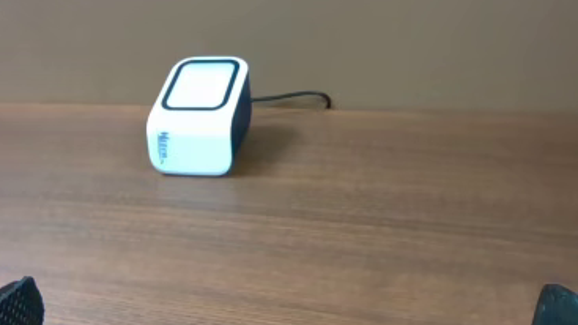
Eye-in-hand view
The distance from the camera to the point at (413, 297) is 360 millimeters.
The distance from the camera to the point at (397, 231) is 426 millimeters.
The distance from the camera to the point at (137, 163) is 562 millimeters.
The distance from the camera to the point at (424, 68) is 600 millimeters.
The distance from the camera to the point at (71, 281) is 400 millimeters.
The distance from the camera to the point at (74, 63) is 701 millimeters.
